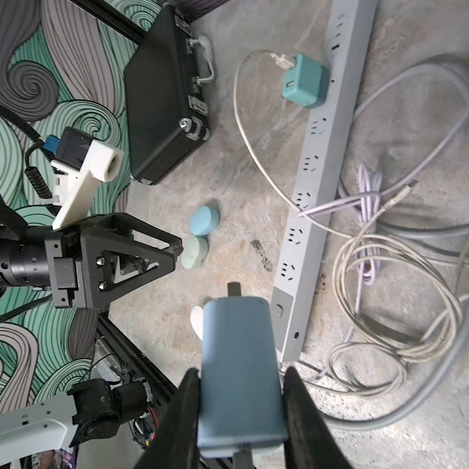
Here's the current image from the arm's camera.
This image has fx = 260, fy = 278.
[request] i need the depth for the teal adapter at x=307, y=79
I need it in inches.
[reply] Approximately 11.7 in.
